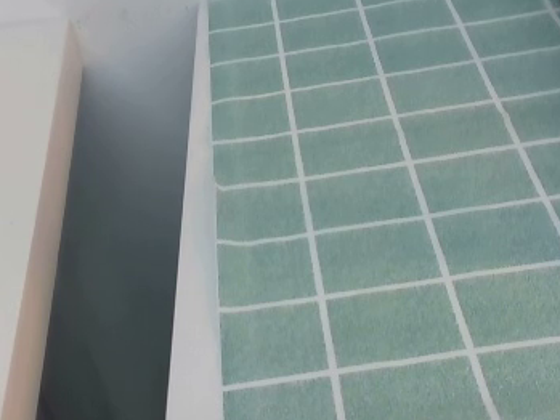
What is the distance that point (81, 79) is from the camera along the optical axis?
648mm

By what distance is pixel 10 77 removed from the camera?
1.957 feet

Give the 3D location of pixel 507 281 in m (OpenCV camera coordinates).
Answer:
(0.098, 0.031, 0.420)

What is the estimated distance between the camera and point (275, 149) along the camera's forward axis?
514mm

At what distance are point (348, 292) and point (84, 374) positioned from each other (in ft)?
1.470

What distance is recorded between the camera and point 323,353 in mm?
398

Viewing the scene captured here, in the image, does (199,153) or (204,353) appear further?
(199,153)

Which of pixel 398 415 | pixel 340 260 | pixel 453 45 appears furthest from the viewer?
pixel 453 45

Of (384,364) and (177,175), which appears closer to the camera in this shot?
(384,364)

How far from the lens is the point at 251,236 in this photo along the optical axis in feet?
1.509

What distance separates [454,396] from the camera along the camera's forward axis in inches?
14.67

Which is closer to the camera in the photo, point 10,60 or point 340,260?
point 340,260

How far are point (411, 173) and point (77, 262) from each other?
351 millimetres

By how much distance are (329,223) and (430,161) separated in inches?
2.68

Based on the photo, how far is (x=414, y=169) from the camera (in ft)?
1.601

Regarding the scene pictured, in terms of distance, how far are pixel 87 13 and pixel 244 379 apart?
339 millimetres

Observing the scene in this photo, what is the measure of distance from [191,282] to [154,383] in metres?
0.419

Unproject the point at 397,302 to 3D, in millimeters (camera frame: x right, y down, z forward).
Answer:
(50, 40, 417)

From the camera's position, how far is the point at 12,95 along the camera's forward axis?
0.579 metres

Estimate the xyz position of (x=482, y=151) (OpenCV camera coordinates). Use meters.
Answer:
(0.102, -0.029, 0.494)

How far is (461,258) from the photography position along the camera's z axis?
0.433 metres

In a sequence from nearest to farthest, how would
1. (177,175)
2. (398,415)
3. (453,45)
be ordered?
(398,415) < (453,45) < (177,175)

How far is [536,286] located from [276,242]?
119 millimetres
